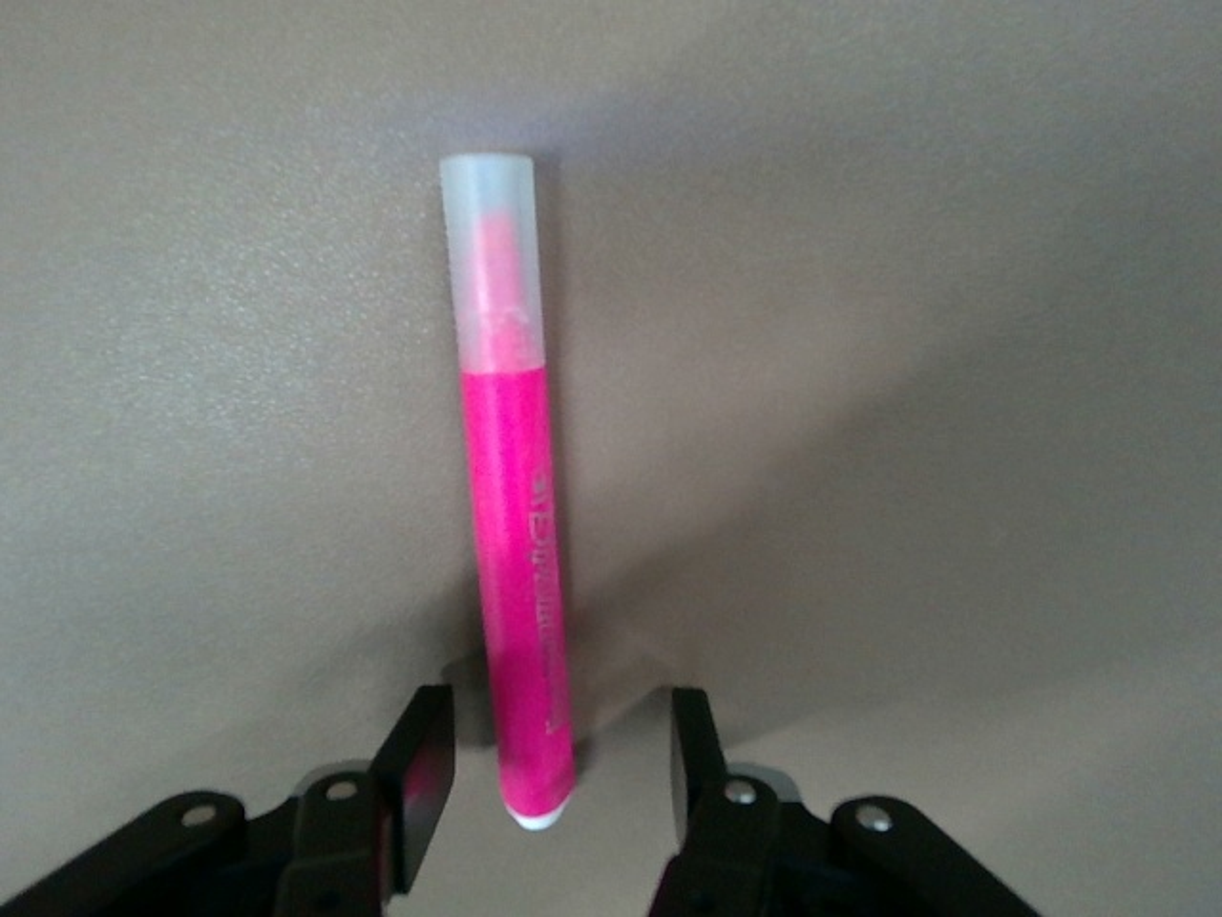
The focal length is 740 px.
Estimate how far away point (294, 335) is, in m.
0.137
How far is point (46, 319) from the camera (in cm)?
13.6
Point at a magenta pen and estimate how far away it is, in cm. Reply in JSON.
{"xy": [485, 186], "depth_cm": 12.0}
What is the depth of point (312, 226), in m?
0.131
